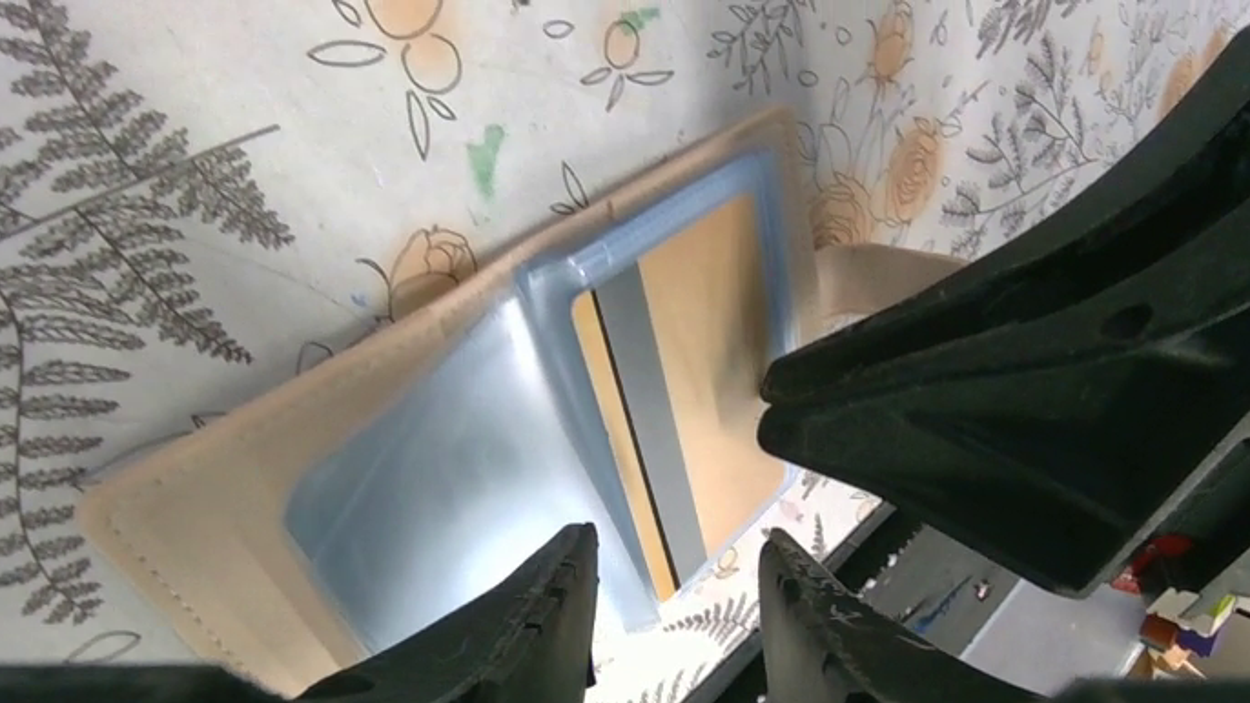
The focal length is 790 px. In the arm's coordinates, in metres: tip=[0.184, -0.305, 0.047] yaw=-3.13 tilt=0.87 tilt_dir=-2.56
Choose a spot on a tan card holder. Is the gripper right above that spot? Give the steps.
Tan card holder: at (184, 514)
Spot straight below the gripper: (589, 496)
Error right in the image ≈ -0.069 m
Error up in the image ≈ 0.020 m, after correcting for the viewing angle (in raw pixels, the point is below the landing spot)
Image right, in the arm's axes = (cos(yaw), sin(yaw)) = (cos(-3.13), sin(-3.13)) = (-1.000, -0.012)
Image up, in the arm's axes = (-sin(yaw), cos(yaw)) = (0.012, -1.000)
Move = error right × image right + error up × image up = -0.069 × (-1.000, -0.012) + 0.020 × (0.012, -1.000) = (0.069, -0.019) m
Target = tip + move = (0.184, -0.305) + (0.069, -0.019) = (0.253, -0.324) m
Length of the move = √(0.069² + (-0.019)²) = 0.072 m
Lined up (within 0.02 m)? 0.072 ≥ 0.02, so no
